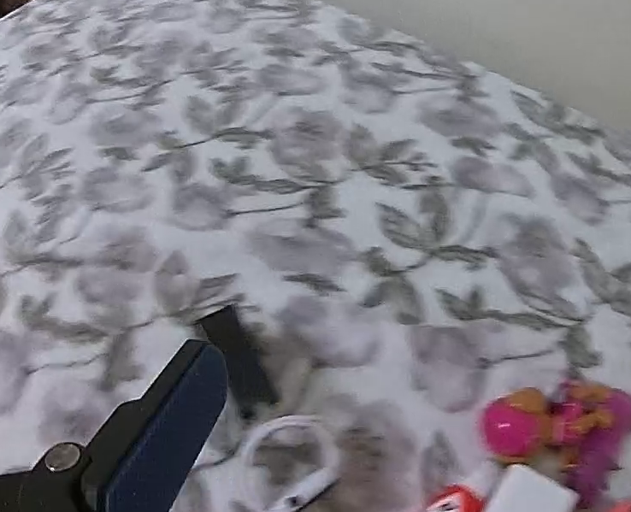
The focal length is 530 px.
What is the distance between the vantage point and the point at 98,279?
1.157ft

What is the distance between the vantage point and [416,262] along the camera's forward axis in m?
0.35

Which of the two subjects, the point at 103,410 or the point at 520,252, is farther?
the point at 520,252

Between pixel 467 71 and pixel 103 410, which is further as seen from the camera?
pixel 467 71

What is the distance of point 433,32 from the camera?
1.751ft

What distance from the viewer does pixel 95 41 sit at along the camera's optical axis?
0.54 metres

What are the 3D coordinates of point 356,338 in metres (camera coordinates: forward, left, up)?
(0.323, -0.024, -0.051)

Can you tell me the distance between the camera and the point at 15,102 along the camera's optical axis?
1.559 feet

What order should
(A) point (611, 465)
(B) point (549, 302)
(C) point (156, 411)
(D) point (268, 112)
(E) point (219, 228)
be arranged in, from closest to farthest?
(C) point (156, 411) → (A) point (611, 465) → (B) point (549, 302) → (E) point (219, 228) → (D) point (268, 112)

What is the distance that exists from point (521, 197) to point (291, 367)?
0.22 m

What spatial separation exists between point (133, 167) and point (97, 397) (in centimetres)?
19.6

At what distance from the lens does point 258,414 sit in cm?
29.9

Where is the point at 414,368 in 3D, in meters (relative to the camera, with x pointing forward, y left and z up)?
(0.310, -0.058, -0.069)

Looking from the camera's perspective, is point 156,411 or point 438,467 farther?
point 438,467

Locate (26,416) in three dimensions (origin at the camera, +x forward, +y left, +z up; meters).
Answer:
(0.292, 0.192, -0.105)

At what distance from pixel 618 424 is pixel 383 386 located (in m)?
0.15

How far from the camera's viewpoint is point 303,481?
248 mm

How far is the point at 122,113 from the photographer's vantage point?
458 millimetres

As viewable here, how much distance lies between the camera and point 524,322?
322mm

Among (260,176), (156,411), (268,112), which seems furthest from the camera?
(268,112)

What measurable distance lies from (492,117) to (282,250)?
0.767ft

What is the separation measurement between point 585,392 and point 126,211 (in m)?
0.34

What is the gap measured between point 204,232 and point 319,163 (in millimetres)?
108
